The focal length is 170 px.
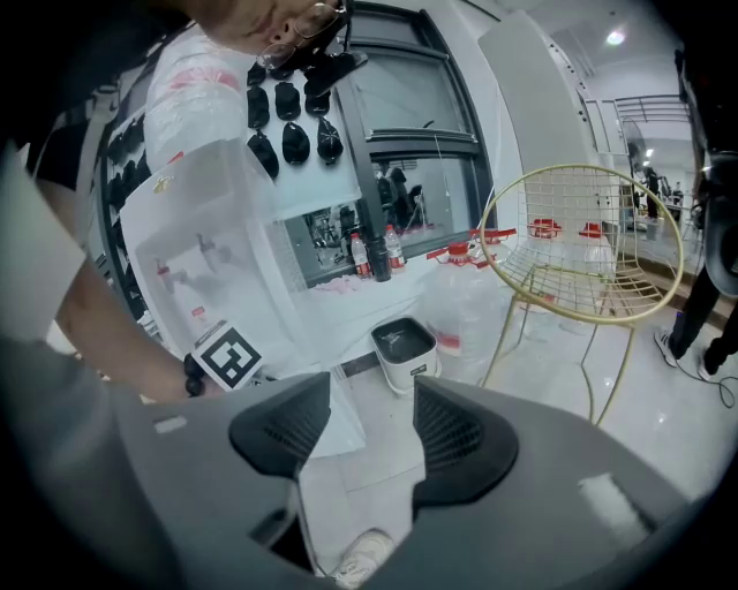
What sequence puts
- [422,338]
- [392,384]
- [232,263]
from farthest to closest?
[422,338] > [392,384] > [232,263]

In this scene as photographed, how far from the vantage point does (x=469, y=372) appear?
1.888 feet

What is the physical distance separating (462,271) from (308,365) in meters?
0.477

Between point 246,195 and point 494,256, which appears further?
point 494,256

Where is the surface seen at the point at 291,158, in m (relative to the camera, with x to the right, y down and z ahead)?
(-0.415, -0.664, 0.714)

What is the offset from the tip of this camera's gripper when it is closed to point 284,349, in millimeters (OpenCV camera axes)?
(-170, 66, 209)

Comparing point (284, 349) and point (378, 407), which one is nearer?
point (284, 349)

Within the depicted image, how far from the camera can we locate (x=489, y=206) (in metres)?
0.465

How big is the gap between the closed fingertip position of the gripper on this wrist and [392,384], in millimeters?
550

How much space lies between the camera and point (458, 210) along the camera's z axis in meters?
1.236

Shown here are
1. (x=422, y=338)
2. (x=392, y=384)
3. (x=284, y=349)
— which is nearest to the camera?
(x=284, y=349)

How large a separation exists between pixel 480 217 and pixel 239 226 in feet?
4.954

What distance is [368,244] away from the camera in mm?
748

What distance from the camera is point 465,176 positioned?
1.159m

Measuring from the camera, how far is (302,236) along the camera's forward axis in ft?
2.951

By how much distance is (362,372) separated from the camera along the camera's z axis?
0.787m

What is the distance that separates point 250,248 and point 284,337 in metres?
0.183

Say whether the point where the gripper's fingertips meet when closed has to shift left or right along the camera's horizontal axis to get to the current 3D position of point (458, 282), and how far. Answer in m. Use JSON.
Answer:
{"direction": "right", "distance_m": 0.256}

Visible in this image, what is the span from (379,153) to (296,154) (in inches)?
17.56

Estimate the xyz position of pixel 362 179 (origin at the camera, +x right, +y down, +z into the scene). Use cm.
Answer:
(-5.4, -55.9, 79.8)

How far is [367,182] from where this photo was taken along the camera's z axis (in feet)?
2.650

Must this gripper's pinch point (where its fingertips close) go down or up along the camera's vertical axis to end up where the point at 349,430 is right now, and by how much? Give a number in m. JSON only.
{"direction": "down", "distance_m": 0.397}

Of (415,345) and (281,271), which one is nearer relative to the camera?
(281,271)

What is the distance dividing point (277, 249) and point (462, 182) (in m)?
1.466

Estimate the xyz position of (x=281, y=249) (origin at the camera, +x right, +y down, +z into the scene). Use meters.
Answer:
(-0.198, -0.087, 0.350)

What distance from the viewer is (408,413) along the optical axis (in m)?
0.557

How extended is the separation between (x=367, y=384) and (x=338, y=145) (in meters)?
1.174
